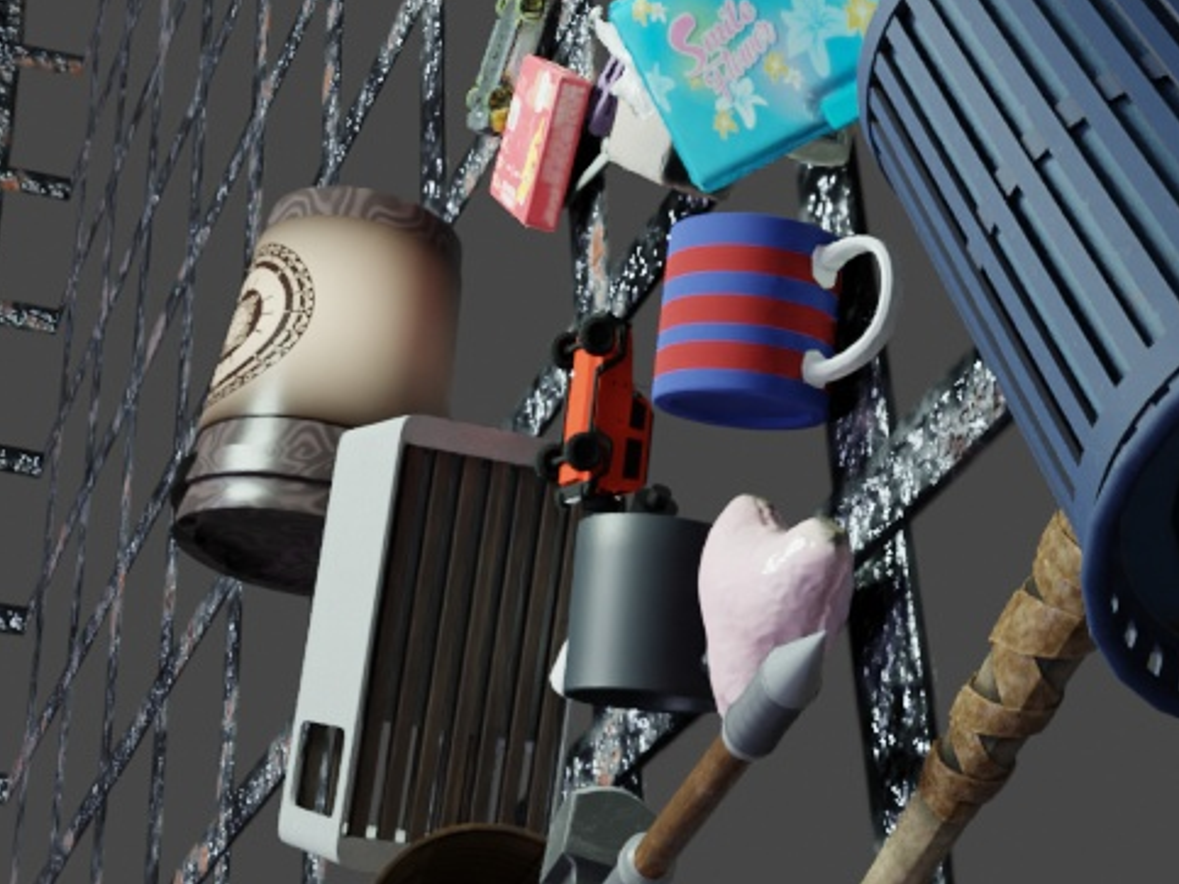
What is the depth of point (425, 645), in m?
1.132
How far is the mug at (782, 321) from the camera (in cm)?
93.7
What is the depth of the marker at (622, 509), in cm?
109.8
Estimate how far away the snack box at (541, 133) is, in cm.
131.8
